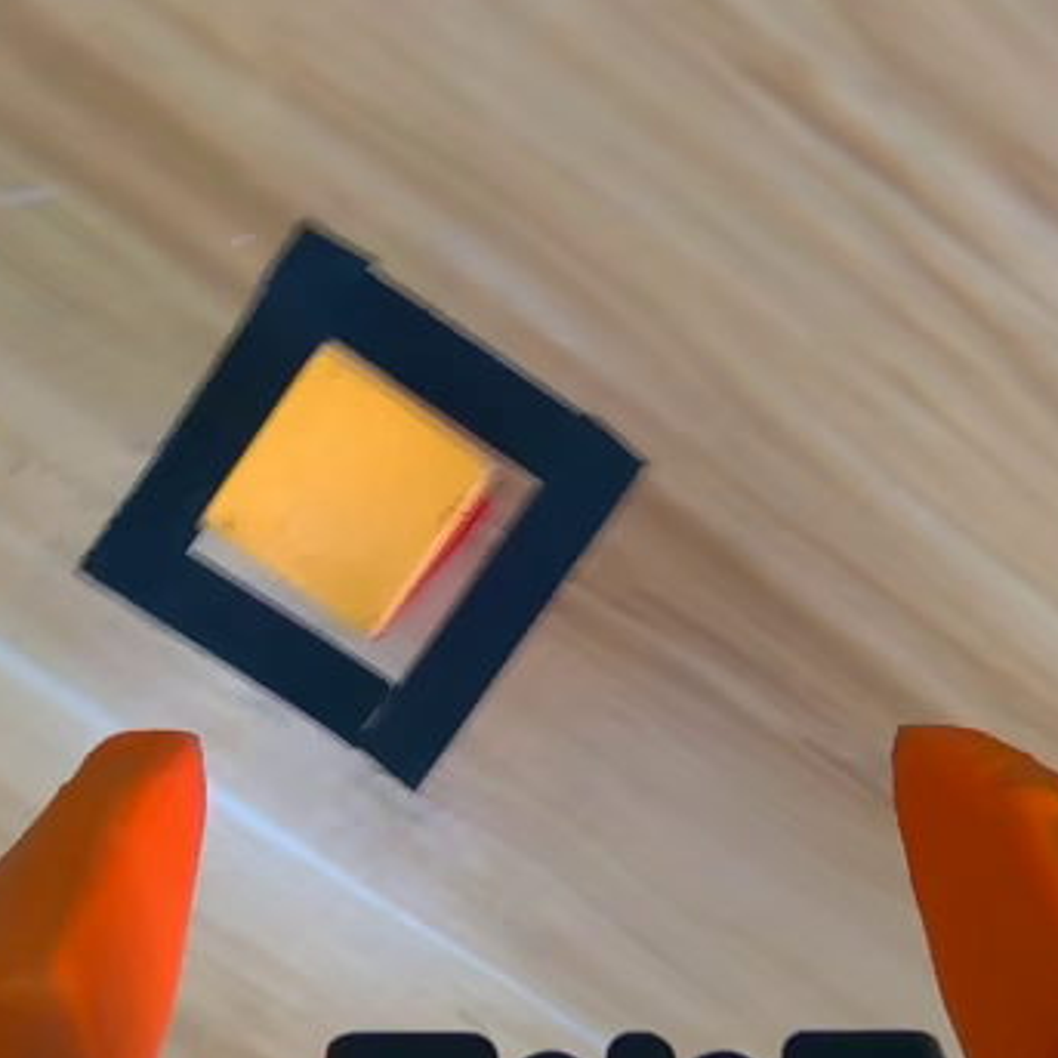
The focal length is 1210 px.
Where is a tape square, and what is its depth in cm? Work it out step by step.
Pixel: (519, 627)
Opposite edges: (195, 395), (529, 628)
Span in pixels = sqrt((529 - 195)^2 + (628 - 395)^2) = 407 px
Physical span ≈ 10.1 cm
Depth = focal length * physical span / span in pixels = 1210 * 10.1 / 407 = 30.0 cm
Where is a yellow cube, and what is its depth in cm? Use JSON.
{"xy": [343, 491], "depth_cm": 22.5}
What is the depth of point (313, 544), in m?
0.227
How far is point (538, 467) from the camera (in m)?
0.303
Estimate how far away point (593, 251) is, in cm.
29.6
